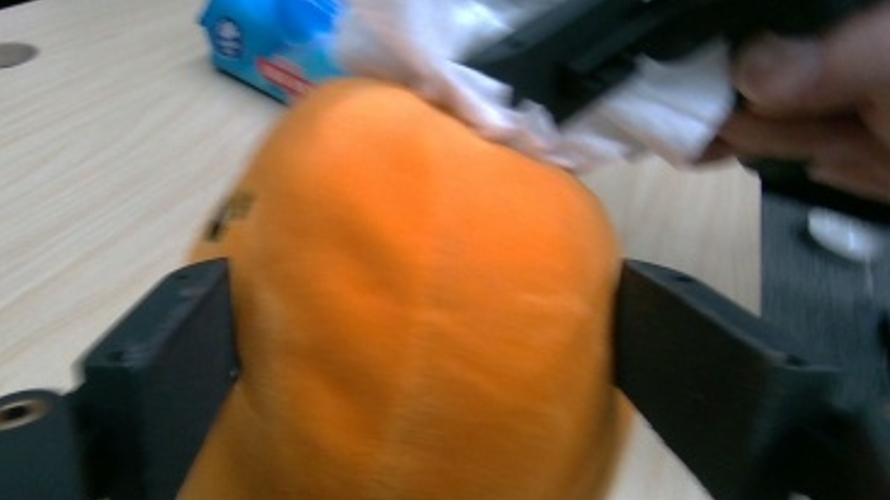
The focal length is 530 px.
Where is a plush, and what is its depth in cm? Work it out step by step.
Pixel: (420, 425)
Edges: (236, 313), (612, 313)
Size in pixels = 612 − 236 = 376 px
Real size ≈ 6.5 cm
Distance = focal length × real size / size in pixels = 530 × 6.5 / 376 = 9.2 cm
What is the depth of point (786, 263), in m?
1.168
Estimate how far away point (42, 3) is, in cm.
46.0
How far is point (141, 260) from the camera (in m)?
0.240
